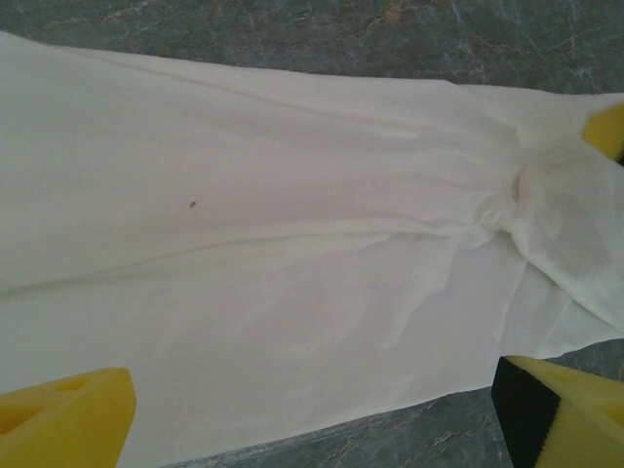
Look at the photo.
**Question:** How much more depth does the small bunched pucker at pixel [502, 209] have than the cloth at pixel [293, 245]? No need to be exact.
**Answer:** 2 inches

**Question:** Say how far the small bunched pucker at pixel [502, 209] is from the cloth at pixel [293, 245]. No need to be exact.
**Answer:** 6 inches

**Question:** What's the depth of the point at [412, 417] in this frame? No need to be exact.
**Answer:** 9 inches

**Question:** Check which of the point at [290, 29] and the point at [163, 91] is farther from the camera.
**Answer:** the point at [290, 29]

**Question:** Estimate the distance between the camera and the point at [108, 382]. No need to be exact.
**Answer:** 3 inches

**Question:** Which one is less deep in the scene, the point at [390, 97] or the point at [190, 184]?
**Answer:** the point at [190, 184]

**Question:** Next, the distance between the point at [309, 249] and the point at [190, 184]. No need to be exact.
**Answer:** 3 inches

**Question:** In the actual world, the point at [412, 417] is how far from the point at [163, 91]? No need to be exact.
**Answer:** 9 inches

